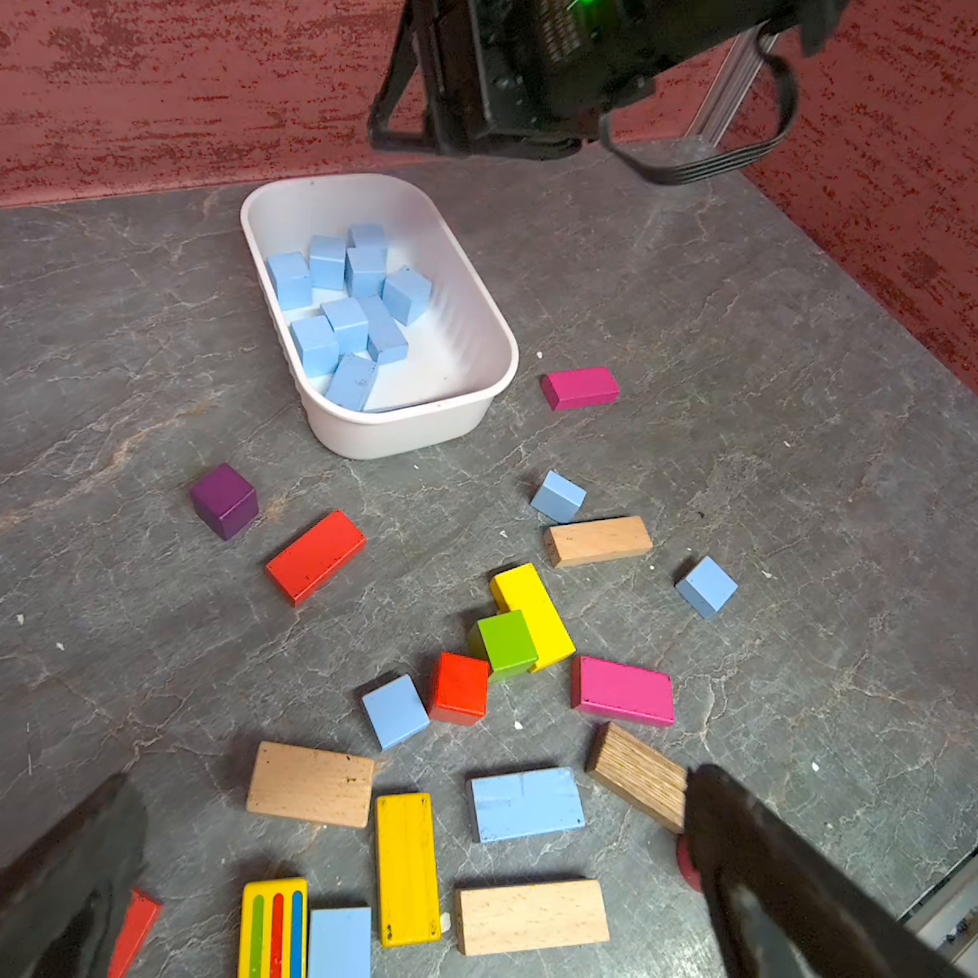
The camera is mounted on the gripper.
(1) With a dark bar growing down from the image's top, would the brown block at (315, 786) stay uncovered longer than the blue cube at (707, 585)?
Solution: yes
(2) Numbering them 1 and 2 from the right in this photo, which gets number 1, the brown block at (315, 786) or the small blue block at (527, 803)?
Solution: the small blue block
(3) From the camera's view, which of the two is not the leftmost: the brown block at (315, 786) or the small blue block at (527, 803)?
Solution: the small blue block
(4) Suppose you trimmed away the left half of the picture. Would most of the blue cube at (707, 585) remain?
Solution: yes
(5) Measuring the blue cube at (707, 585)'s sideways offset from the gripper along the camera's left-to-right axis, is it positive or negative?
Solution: positive
